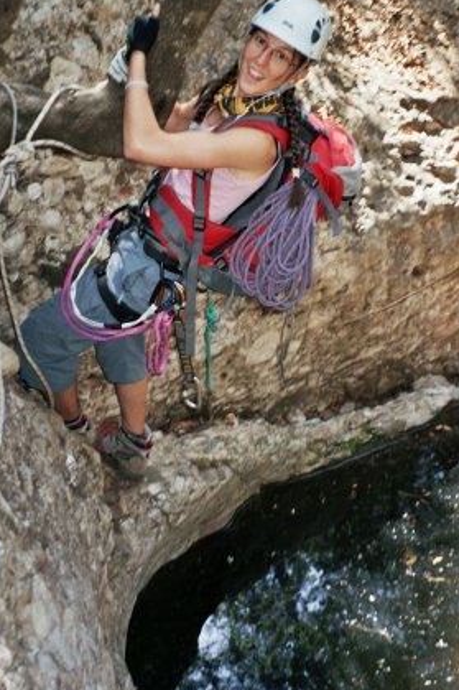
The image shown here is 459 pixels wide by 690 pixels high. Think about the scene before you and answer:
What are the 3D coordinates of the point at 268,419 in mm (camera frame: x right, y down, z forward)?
(285, 529, 6419)

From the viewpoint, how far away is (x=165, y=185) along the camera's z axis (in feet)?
14.3

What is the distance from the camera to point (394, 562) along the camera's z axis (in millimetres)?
5904

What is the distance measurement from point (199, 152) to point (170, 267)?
0.93 m

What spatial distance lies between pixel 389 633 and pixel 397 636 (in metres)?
0.05

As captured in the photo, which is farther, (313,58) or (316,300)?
(316,300)

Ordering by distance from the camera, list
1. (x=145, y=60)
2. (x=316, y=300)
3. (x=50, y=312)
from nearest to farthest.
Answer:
(x=145, y=60)
(x=50, y=312)
(x=316, y=300)

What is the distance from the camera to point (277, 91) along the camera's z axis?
392cm

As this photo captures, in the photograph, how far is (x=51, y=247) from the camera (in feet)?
17.6

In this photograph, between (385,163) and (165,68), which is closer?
(165,68)

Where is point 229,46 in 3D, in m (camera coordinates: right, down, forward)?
(0.00, -2.04, 5.91)

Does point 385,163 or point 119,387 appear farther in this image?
point 385,163

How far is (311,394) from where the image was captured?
21.5 feet

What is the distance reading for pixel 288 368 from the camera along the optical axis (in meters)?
6.32

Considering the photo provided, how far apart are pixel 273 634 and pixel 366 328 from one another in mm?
2234

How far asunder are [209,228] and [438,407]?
3091 mm

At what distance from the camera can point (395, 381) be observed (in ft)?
22.7

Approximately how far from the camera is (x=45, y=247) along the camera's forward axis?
536 cm

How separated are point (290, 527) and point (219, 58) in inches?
127

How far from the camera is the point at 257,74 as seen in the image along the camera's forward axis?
3.89 metres

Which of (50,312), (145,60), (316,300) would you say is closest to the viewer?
(145,60)

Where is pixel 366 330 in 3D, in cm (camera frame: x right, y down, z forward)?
(101, -11, 650)

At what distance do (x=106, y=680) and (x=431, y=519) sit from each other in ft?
8.98
